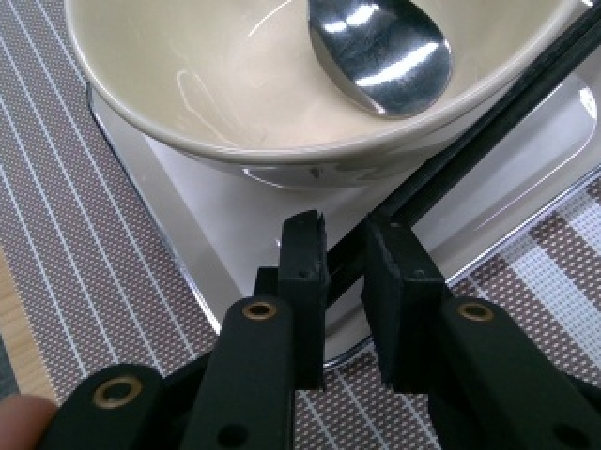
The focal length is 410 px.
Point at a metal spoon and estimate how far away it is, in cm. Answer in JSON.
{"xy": [384, 51], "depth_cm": 12.3}
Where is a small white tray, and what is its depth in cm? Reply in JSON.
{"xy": [556, 160], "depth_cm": 13.0}
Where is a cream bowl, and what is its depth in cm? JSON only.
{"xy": [218, 94], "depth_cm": 14.1}
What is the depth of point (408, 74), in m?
0.123
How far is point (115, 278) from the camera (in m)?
0.152
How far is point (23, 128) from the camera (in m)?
0.182
